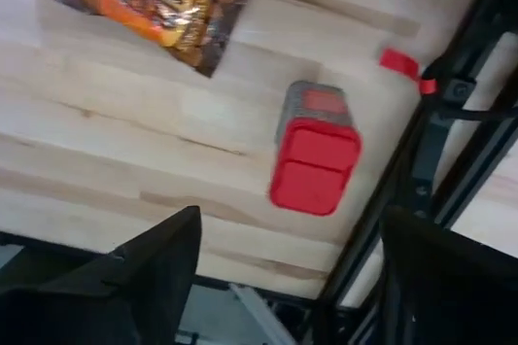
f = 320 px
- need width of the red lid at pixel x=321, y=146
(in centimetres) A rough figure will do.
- Close to 5 cm.
